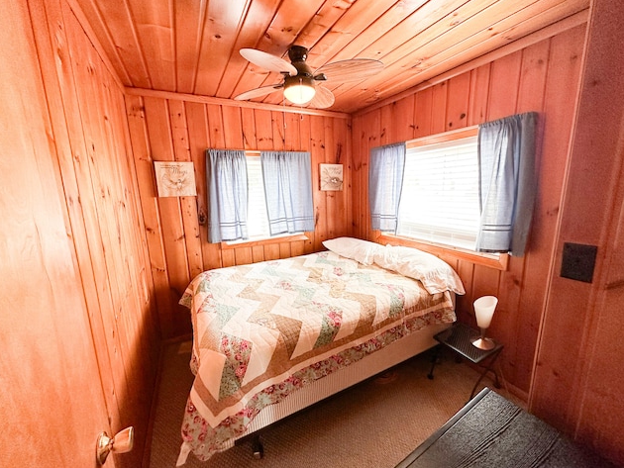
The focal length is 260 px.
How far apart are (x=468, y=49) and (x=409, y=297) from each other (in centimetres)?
178

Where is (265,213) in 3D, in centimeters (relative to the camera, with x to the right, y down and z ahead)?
(-52, -24, 290)

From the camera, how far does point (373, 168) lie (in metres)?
2.87

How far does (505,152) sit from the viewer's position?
1.70m

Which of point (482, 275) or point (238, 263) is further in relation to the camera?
point (238, 263)

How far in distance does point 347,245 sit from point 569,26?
224 centimetres

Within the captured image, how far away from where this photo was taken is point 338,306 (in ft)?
5.68

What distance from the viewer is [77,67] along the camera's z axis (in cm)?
116

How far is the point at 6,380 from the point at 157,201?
237cm

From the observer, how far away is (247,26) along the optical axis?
1413mm

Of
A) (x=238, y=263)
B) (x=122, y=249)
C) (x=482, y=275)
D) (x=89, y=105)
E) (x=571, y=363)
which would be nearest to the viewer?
(x=571, y=363)

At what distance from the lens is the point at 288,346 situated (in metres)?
1.43

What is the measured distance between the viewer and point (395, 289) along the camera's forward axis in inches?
75.7

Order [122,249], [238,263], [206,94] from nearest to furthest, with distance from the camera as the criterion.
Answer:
[122,249]
[206,94]
[238,263]

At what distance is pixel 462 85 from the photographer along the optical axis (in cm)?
203

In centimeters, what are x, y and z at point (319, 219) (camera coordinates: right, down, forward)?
(9, -19, 325)

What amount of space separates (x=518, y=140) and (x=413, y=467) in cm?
188

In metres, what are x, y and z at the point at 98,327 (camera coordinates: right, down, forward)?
(-0.81, 0.35, 0.97)

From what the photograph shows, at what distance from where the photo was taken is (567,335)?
905mm

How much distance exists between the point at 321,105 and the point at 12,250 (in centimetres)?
211

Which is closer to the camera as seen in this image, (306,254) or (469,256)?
(469,256)

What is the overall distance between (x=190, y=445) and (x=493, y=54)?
296 cm

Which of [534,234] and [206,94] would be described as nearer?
[534,234]
